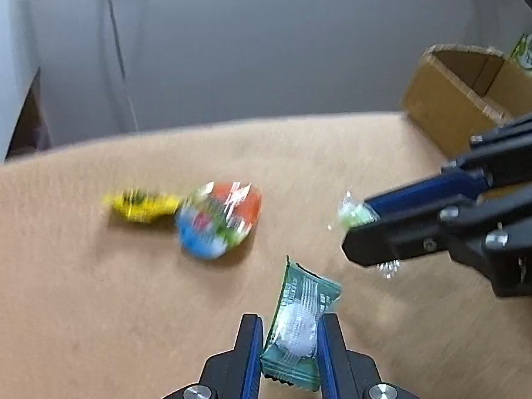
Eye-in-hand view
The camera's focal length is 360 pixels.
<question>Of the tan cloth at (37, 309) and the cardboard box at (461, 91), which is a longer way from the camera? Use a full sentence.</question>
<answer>From the camera's viewpoint, the farther of the tan cloth at (37, 309) and the cardboard box at (461, 91) is the cardboard box.</answer>
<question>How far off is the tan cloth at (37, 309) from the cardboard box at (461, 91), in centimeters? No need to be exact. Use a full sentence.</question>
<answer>The estimated distance from the tan cloth at (37, 309) to the cardboard box at (461, 91) is 31 centimeters.</answer>
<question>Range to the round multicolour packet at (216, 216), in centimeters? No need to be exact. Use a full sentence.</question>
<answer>From the viewpoint of this photo, the round multicolour packet at (216, 216) is 18 centimeters away.</answer>
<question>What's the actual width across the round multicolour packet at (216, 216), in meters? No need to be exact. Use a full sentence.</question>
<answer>The round multicolour packet at (216, 216) is approximately 0.05 meters in width.</answer>
